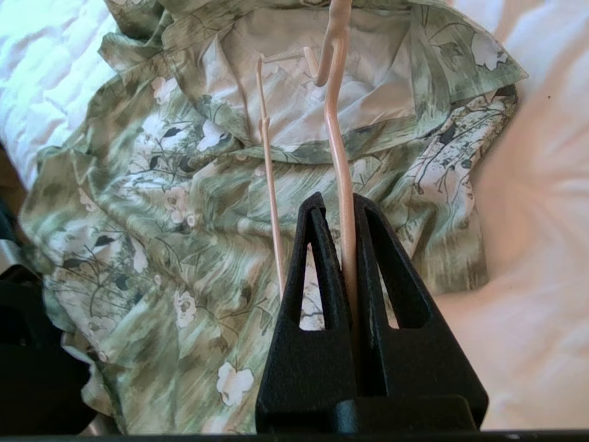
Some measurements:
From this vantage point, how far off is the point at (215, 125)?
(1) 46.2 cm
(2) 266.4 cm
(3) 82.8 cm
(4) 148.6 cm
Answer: 1
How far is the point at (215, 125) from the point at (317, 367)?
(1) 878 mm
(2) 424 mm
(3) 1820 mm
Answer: 2
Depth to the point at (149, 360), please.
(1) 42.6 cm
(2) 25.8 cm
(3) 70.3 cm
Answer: 1
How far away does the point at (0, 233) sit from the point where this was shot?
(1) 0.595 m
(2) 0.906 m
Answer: 1
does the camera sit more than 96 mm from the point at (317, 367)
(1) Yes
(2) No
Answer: 2
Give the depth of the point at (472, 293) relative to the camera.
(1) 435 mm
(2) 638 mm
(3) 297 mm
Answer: 3
